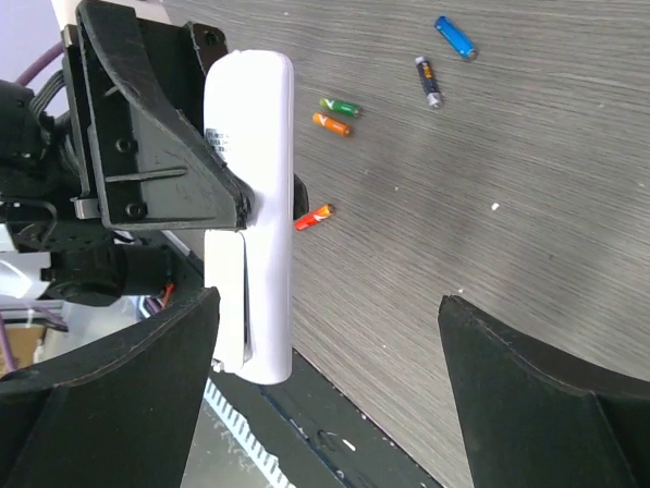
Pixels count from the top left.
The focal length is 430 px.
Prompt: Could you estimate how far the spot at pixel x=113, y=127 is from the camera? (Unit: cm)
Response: about 19.4 cm

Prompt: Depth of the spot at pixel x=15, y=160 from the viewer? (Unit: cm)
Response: about 24.1 cm

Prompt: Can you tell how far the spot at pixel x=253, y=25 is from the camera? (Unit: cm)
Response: about 46.9 cm

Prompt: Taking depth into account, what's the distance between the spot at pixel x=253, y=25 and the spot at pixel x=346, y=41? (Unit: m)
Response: about 0.146 m

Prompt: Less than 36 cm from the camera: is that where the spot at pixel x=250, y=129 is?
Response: yes

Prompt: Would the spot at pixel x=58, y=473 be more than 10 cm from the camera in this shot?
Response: no

